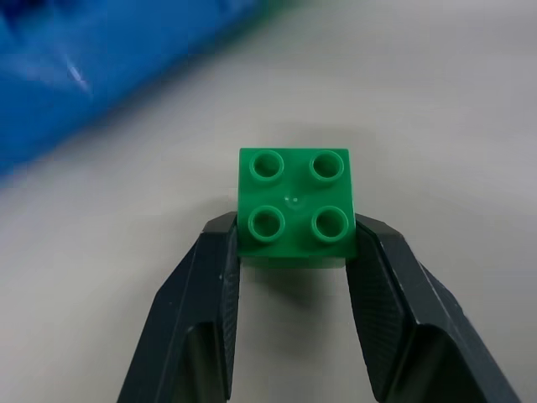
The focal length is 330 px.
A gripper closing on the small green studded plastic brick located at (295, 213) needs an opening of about 3.1 cm.
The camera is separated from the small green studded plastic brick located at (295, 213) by 9.0 cm.
